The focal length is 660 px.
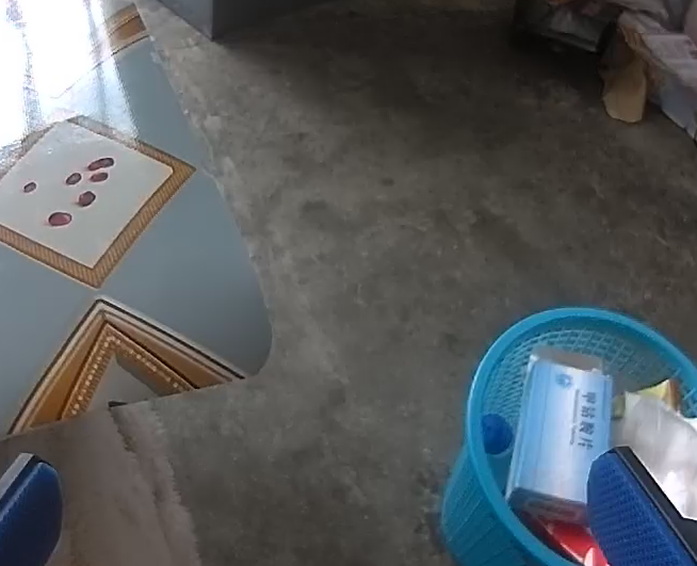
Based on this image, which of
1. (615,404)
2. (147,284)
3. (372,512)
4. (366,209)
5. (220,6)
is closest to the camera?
(147,284)

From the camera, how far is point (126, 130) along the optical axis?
242 mm

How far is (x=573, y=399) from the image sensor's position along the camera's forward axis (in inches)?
19.66

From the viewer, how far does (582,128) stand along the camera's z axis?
1094 mm

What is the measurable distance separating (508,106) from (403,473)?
0.70m

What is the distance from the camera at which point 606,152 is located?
3.491ft

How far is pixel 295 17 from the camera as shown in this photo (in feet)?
3.84

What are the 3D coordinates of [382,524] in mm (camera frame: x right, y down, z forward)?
(35, 243, 630)

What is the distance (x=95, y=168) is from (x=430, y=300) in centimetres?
61.9

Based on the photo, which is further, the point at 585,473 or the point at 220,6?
the point at 220,6

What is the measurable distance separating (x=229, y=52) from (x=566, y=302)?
688 mm

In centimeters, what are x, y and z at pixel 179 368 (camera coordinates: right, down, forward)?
(-4.9, 2.5, 18.6)

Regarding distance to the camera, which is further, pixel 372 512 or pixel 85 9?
pixel 372 512

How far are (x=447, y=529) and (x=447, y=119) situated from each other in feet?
2.20

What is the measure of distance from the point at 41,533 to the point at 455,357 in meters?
0.69

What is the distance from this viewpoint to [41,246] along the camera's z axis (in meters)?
0.20

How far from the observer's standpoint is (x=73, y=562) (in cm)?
20.8

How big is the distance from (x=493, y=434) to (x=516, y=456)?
0.03 metres

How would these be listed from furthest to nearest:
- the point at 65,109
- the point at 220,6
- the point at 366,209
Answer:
the point at 220,6, the point at 366,209, the point at 65,109

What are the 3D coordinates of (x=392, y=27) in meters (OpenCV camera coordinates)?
(0.087, -0.492, 1.196)

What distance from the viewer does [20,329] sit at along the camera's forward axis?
0.591 feet

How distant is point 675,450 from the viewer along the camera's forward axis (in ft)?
1.54

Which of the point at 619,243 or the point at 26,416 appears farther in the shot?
the point at 619,243
